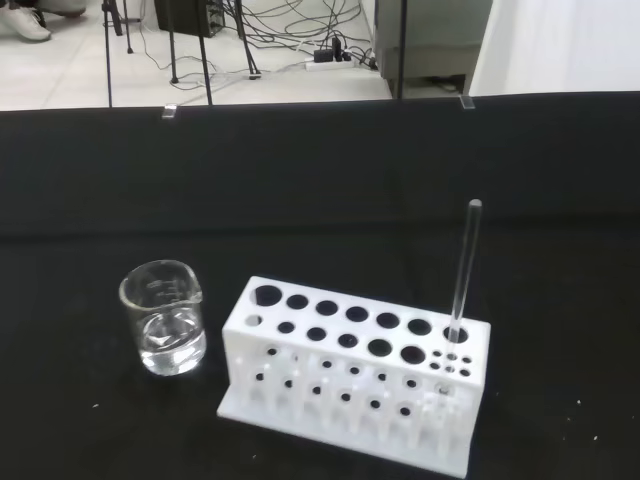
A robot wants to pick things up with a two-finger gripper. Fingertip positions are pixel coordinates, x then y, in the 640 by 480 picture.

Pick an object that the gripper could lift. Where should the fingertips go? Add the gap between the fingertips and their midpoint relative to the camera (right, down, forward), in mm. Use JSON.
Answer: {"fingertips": [[114, 316], [209, 291]], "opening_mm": 90, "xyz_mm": [-154, 60, 591]}

